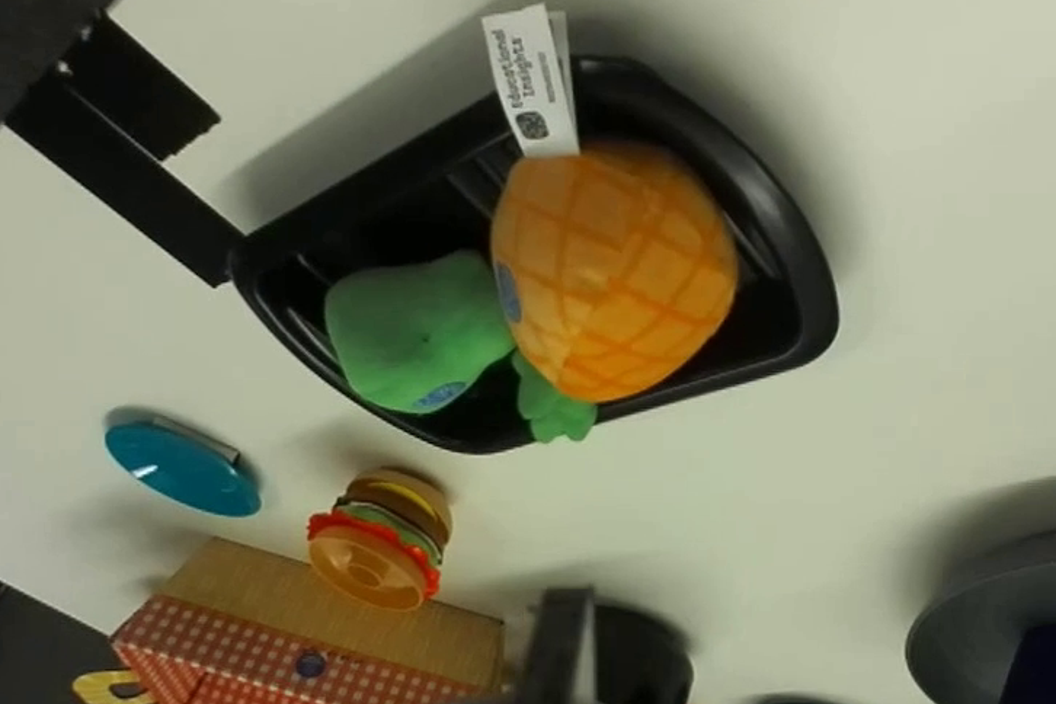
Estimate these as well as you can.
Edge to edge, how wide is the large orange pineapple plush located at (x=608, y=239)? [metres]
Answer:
0.076 metres.
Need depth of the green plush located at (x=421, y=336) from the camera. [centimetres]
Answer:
42.1 centimetres.
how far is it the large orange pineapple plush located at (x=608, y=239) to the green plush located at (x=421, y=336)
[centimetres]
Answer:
12.7 centimetres.
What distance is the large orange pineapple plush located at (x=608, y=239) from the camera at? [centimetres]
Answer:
32.3 centimetres.
